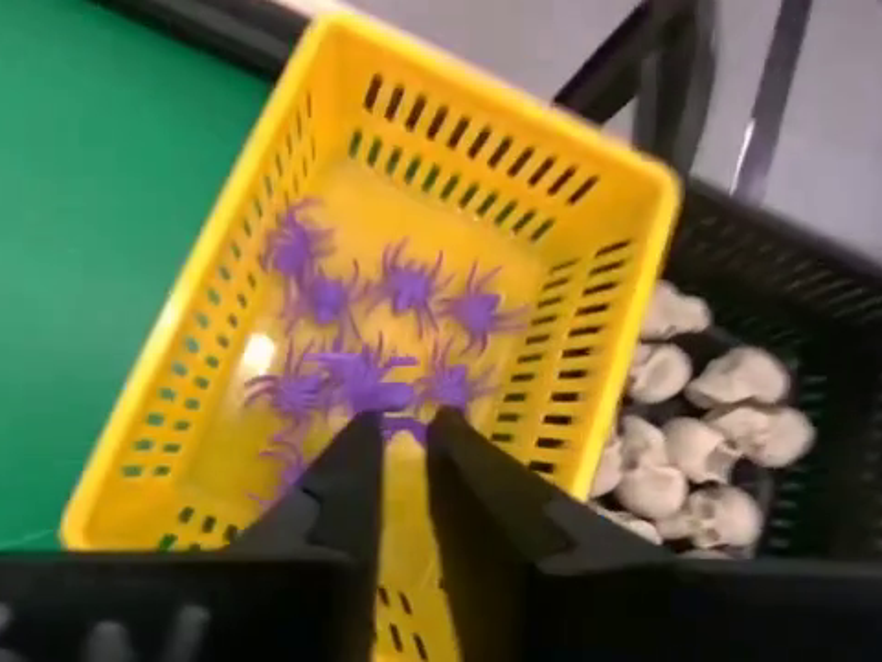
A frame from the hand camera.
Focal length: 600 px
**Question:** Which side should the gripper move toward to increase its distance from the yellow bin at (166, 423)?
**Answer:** Right.

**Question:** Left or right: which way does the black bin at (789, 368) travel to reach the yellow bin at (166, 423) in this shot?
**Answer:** Left.

